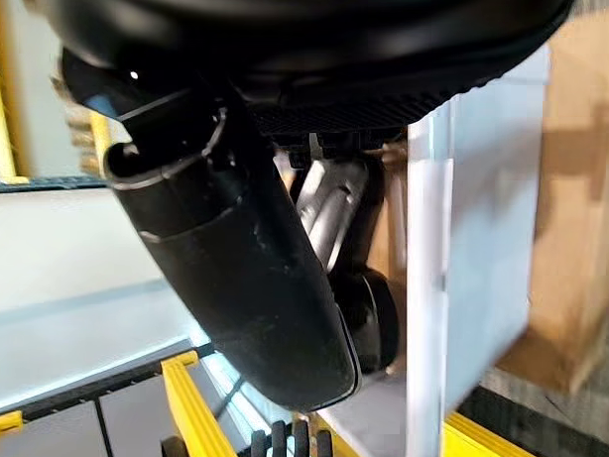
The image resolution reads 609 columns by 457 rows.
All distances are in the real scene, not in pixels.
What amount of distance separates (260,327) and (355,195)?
29.8 cm

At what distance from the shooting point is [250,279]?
67 millimetres

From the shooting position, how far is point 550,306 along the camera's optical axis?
43.0 cm

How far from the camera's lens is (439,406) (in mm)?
262

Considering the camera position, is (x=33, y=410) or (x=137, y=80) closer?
(x=137, y=80)

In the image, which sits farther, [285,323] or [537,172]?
[537,172]

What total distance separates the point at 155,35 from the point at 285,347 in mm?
70

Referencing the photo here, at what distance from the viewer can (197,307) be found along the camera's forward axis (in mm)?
70

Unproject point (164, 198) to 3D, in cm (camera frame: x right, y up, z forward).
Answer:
(-2.6, 0.5, 5.5)

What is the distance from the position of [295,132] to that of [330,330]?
0.055 metres

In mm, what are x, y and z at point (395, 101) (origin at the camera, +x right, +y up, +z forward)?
(18, 26, 62)

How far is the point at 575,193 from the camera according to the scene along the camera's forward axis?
15.67 inches

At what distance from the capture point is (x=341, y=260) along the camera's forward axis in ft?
1.217

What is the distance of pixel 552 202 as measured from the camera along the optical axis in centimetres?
41.5

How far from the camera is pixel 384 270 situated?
38.4 centimetres

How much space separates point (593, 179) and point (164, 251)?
513 mm

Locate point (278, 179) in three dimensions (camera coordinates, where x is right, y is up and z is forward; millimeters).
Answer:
(-6, 11, 69)

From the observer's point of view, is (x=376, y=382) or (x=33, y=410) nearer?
(x=376, y=382)

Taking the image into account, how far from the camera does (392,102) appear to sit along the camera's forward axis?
0.063 metres

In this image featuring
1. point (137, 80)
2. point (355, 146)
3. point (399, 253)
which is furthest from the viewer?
point (399, 253)

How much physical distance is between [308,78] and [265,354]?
65 mm

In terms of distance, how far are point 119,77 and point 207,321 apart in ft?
0.173

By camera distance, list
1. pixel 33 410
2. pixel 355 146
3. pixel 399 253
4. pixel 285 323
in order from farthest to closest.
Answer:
1. pixel 33 410
2. pixel 399 253
3. pixel 355 146
4. pixel 285 323
